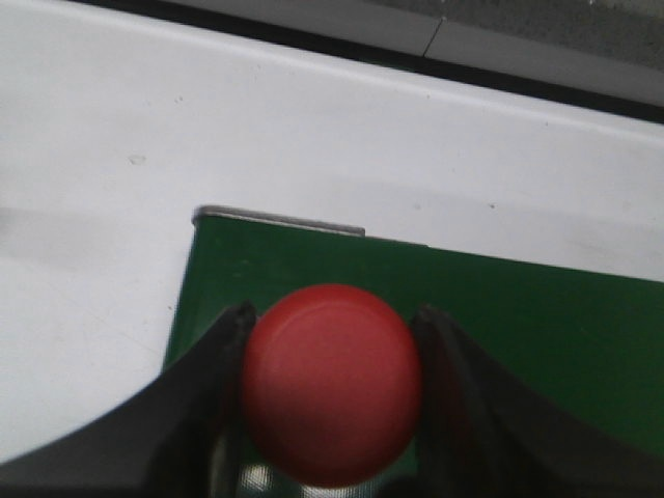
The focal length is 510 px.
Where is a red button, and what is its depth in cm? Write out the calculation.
Pixel: (333, 376)
Edge pixels: (242, 385), (420, 385)
Size in pixels = 420 − 242 = 178 px
True size ≈ 3.7 cm
Distance from the camera = focal length × true size / size in pixels = 510 × 3.7 / 178 = 10.6 cm
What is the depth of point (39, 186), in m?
0.292
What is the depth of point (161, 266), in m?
0.287
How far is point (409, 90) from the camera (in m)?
0.380
